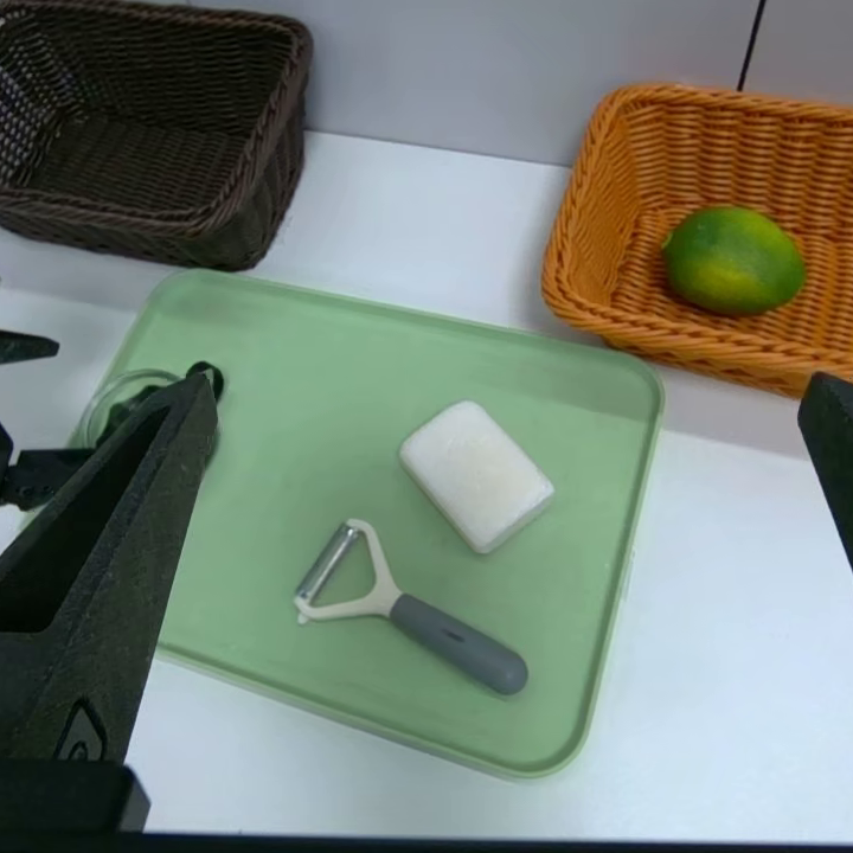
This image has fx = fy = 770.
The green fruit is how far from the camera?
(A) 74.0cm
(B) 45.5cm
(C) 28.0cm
B
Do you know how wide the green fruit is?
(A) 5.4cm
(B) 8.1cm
B
